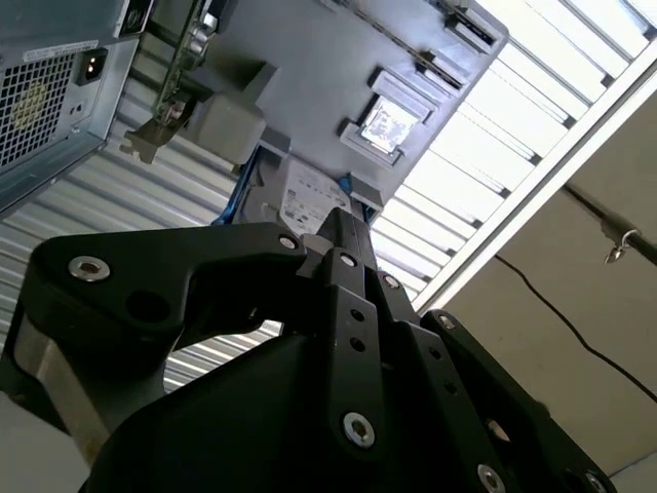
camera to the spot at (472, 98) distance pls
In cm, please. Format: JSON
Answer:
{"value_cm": 33.7}
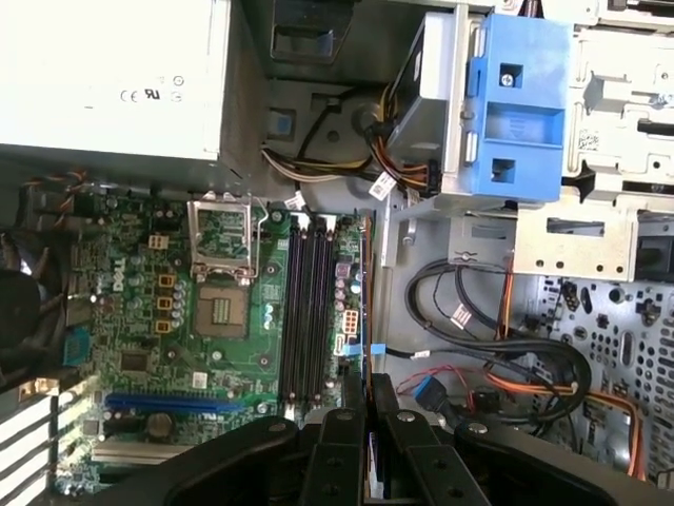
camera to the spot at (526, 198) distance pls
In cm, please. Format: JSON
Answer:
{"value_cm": 19.0}
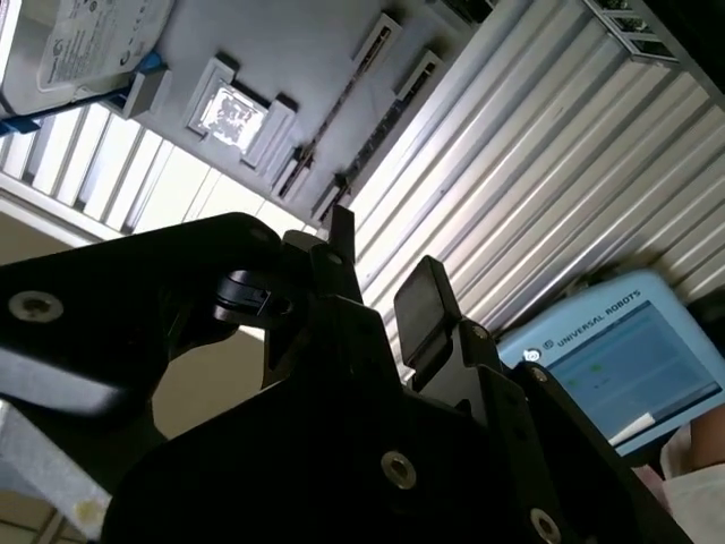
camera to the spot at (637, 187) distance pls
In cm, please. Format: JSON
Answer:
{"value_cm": 36.1}
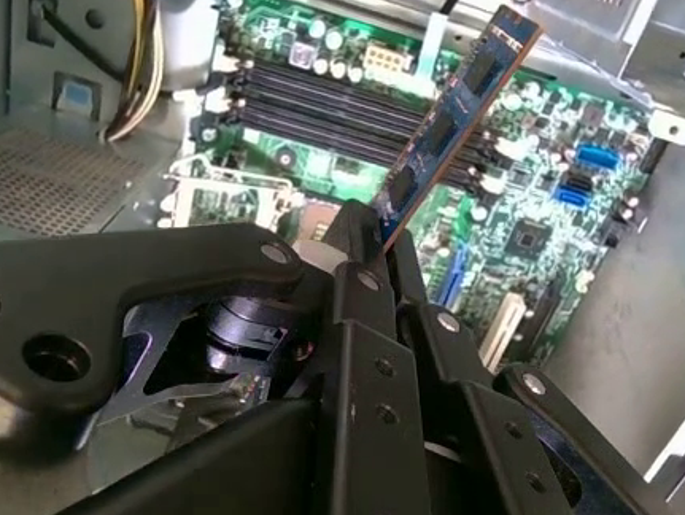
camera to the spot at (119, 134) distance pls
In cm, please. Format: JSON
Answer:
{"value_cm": 33.4}
